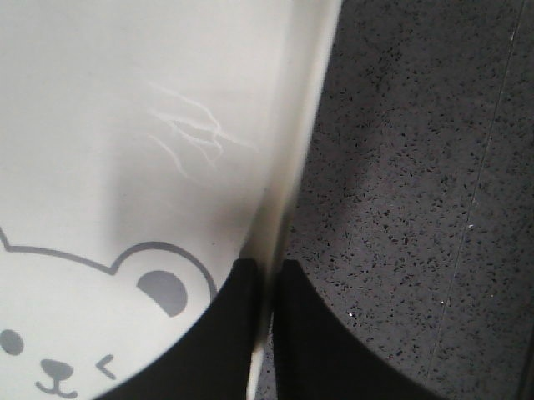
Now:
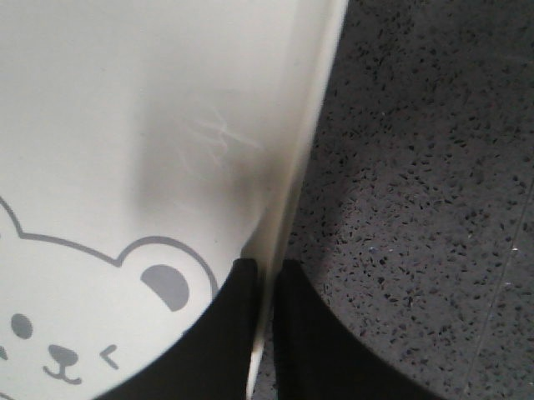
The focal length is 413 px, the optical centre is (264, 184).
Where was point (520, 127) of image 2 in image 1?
[473, 120]
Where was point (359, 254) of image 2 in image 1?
[370, 209]
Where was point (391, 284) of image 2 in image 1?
[393, 229]
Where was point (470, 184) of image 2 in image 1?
[442, 158]
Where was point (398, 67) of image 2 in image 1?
[392, 81]
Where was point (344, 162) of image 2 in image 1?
[358, 145]
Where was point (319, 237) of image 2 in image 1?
[342, 197]
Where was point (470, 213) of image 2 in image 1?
[443, 178]
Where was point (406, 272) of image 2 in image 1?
[403, 220]
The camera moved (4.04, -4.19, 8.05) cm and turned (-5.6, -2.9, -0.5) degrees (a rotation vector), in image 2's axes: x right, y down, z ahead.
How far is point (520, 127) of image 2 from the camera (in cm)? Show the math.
In image 1: (473, 120)
Lens distortion: small
Corrected for the turn = (473, 120) rotated by (5.6, 2.9, 0.5) degrees = (505, 77)
Parallax in y = 77 − 127 = -50 px
Pixels from centre = 77 − 184 = -107 px
Depth = (focal length × move down − pixels from centre × move ahead) / parallax = (413 × (-4.19) − (-107) × 8.05) / (-50) = (-1730.47 − (-861.35)) / (-50) = -869.12 / (-50) = 17.4 cm
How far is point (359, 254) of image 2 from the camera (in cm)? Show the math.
In image 1: (370, 209)
Lens distortion: small
Corrected for the turn = (370, 209) rotated by (5.6, 2.9, 0.5) degrees = (392, 170)
Parallax in y = 170 − 254 = -84 px
Pixels from centre = 170 − 184 = -14 px
Depth = (focal length × move down − pixels from centre × move ahead) / parallax = (413 × (-4.19) − (-14) × 8.05) / (-84) = (-1730.47 − (-112.7)) / (-84) = -1617.77 / (-84) = 19.3 cm
